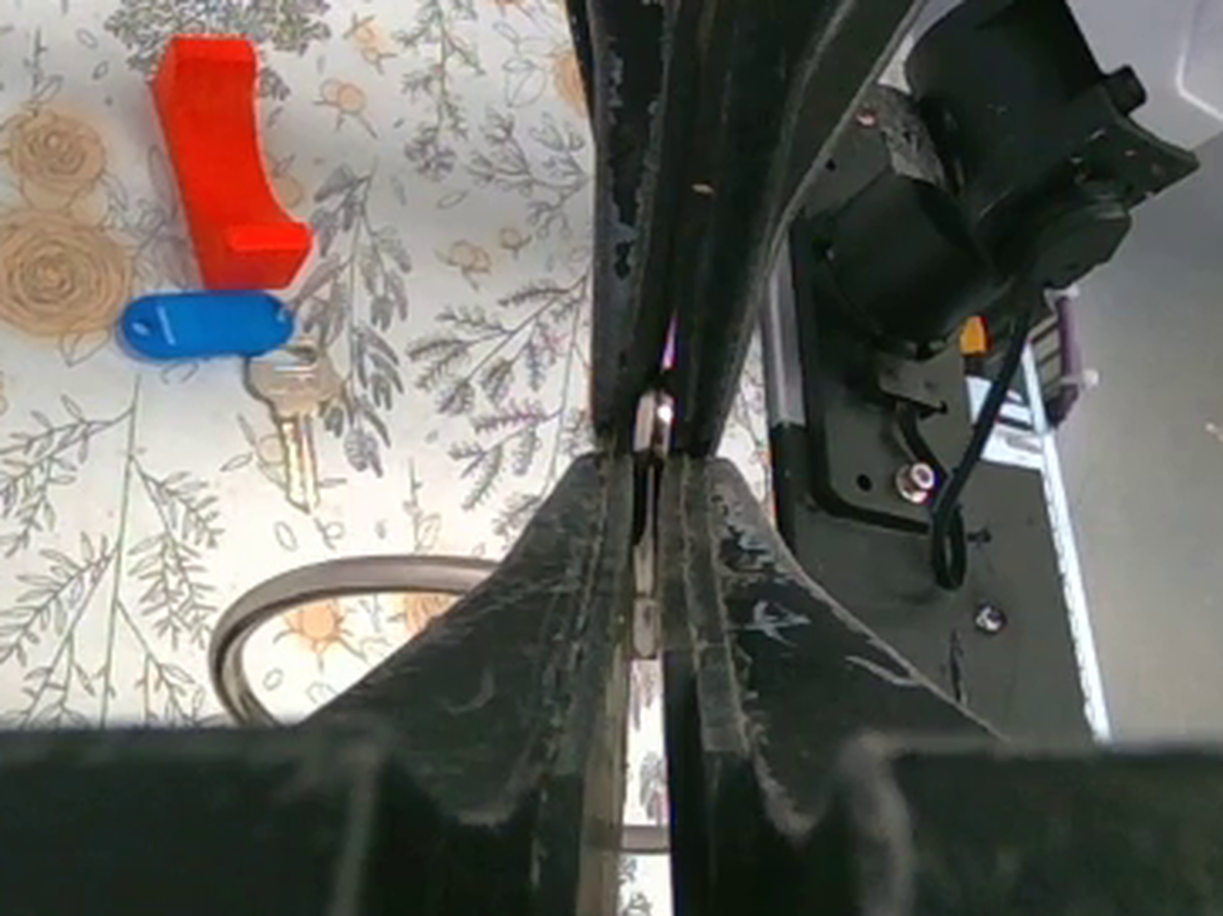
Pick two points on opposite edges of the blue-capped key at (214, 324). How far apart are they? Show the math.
Physical span ≈ 4.7 cm
Edges: (119, 328), (290, 322)
Apparent span = sqrt((290 - 119)^2 + (328 - 322)^2) = 171 px
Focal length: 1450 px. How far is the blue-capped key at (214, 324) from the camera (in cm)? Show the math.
Depth = focal length * physical span / apparent span = 1450 * 4.7 / 171 = 39.9 cm
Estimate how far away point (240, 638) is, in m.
0.37
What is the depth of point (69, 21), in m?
0.44
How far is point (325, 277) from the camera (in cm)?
44.3
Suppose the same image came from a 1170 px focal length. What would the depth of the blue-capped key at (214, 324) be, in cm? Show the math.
Depth = focal length * physical span / apparent span = 1170 * 4.7 / 171 = 32.2 cm
